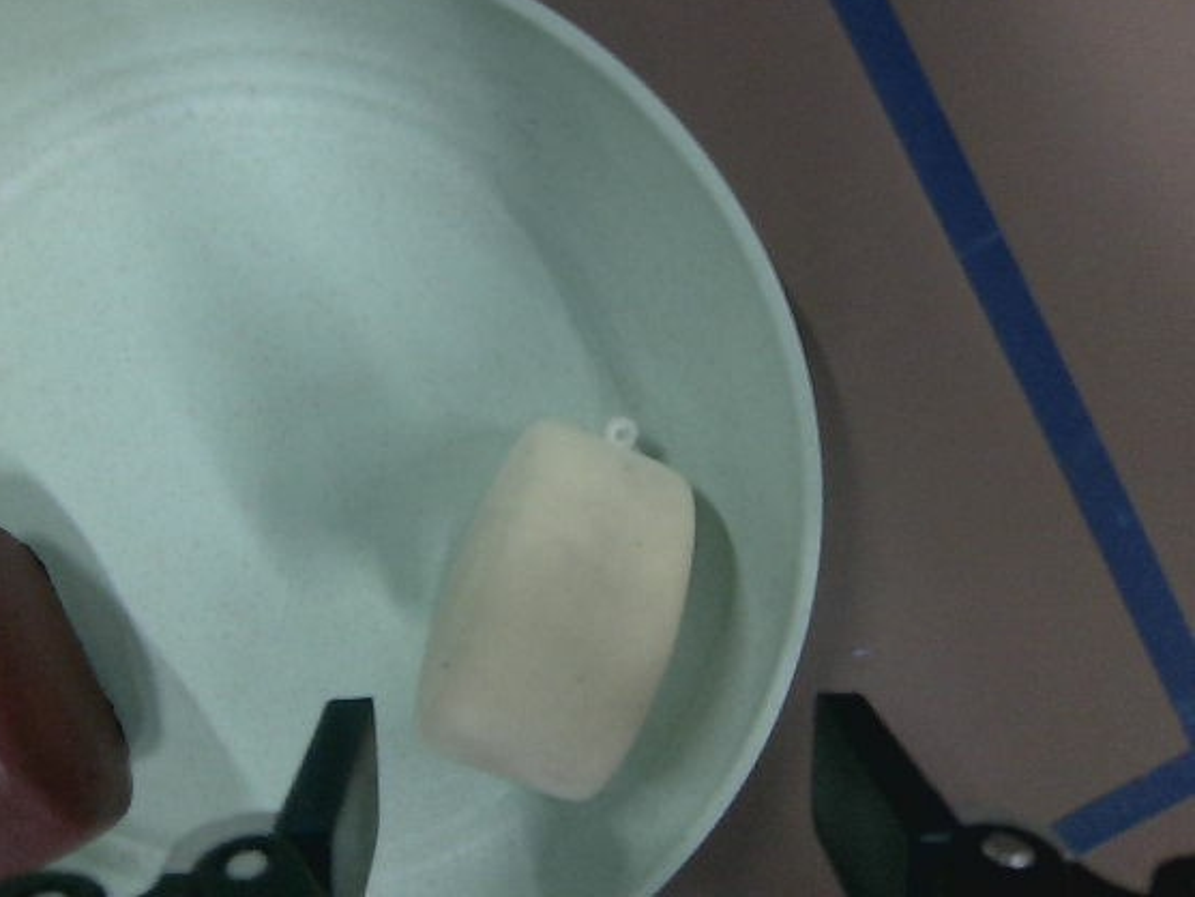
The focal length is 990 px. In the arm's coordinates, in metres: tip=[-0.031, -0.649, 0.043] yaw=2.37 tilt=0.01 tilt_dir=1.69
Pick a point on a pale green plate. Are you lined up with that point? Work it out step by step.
Pale green plate: pixel (230, 219)
Spot straight below the gripper: (589, 735)
Offset right in the image: about -0.063 m
Offset up in the image: about 0.085 m
Image right, in the arm's axes = (cos(yaw), sin(yaw)) = (cos(2.37), sin(2.37)) = (-0.717, 0.697)
Image up, in the arm's axes = (-sin(yaw), cos(yaw)) = (-0.697, -0.717)
Move = offset right * image right + offset up * image up = -0.063 * (-0.717, 0.697) + 0.085 * (-0.697, -0.717) = (-0.014, -0.105) m
Goal = tip + move = (-0.031, -0.649) + (-0.014, -0.105) = (-0.045, -0.754) m
Length of the move = sqrt((-0.014)^2 + (-0.105)^2) = 0.106 m
Lined up (within 0.02 m)? 0.106 >= 0.02, so no
